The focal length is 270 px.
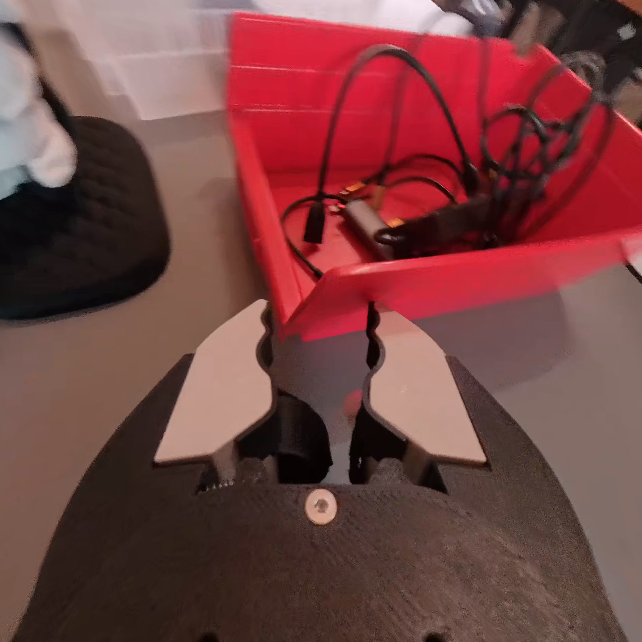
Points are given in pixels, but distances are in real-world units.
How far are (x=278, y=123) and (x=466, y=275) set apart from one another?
0.20 metres

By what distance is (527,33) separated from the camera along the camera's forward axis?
1.88 meters

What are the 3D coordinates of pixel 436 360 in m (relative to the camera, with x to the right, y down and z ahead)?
(0.039, 0.013, 0.090)

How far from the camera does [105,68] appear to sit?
221mm

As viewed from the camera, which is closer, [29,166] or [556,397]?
[29,166]

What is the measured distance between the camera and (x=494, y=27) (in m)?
0.41

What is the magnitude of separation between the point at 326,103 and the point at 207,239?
0.15 m

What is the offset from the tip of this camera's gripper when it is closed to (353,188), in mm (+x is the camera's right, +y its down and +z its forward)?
(32, -119, 115)

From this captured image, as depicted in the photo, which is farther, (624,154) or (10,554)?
(624,154)

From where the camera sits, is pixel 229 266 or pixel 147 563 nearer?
pixel 147 563

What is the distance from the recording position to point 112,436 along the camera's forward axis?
2.58 inches

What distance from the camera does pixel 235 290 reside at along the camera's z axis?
205mm

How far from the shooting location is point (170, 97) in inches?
10.24

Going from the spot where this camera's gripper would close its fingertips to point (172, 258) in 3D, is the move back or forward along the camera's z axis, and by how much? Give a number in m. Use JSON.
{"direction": "forward", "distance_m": 0.062}

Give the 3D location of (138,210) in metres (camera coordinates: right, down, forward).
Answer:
(-0.134, -0.081, 0.198)

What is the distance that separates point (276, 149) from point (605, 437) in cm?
35.6

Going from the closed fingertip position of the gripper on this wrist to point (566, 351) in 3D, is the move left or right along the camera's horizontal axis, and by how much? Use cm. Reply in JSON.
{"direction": "right", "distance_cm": 21.4}

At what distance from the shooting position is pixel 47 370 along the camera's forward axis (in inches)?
6.31

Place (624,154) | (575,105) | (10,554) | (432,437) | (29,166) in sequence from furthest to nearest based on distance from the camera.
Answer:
(575,105)
(624,154)
(29,166)
(10,554)
(432,437)

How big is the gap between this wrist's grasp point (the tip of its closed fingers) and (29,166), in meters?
0.19

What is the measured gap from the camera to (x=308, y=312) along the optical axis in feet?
0.42

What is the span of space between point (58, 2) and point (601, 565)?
58.7cm

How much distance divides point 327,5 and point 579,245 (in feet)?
1.09

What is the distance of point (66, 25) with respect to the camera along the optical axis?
31.1 centimetres

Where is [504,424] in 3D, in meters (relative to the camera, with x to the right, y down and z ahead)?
(0.048, 0.027, 0.070)

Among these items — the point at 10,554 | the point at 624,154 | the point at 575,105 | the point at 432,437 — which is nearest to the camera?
the point at 432,437
